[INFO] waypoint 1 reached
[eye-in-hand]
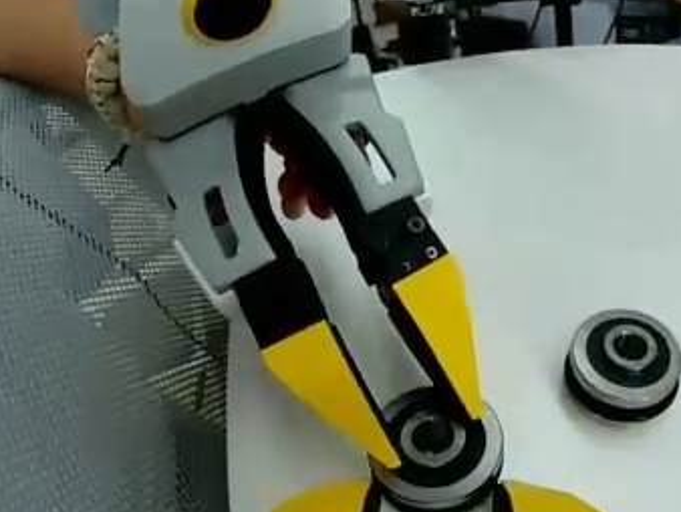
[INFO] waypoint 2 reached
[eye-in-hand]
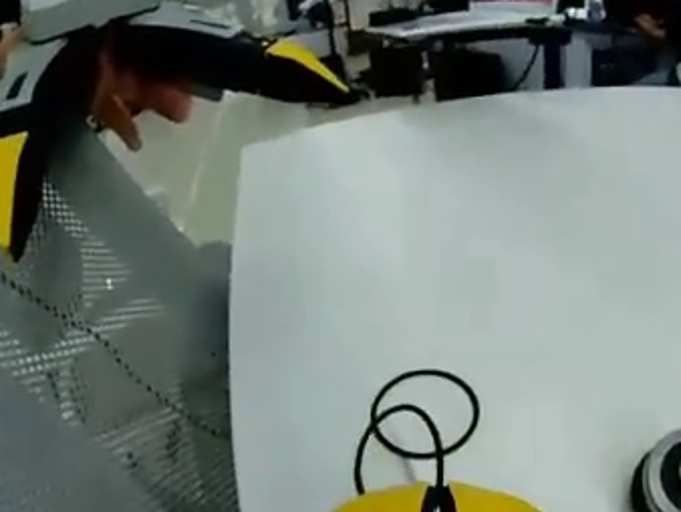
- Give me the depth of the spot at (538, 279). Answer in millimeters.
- 209 mm
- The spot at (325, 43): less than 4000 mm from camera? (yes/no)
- Yes
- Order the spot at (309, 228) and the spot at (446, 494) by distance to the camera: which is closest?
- The spot at (446, 494)
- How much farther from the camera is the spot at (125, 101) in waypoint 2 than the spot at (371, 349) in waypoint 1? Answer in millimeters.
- 53 mm
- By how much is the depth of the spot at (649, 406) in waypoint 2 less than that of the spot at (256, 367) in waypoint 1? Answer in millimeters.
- 53 mm
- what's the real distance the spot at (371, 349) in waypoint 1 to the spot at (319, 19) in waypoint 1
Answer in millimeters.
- 126 mm
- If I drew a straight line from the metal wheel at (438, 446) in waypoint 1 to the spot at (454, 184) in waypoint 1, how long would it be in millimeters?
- 184 mm
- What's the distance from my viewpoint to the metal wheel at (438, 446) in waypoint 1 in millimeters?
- 113 mm
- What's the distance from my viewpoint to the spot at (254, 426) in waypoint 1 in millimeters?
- 159 mm
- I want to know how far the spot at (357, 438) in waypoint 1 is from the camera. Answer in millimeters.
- 108 mm
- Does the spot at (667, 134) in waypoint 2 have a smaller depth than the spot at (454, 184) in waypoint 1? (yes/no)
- No
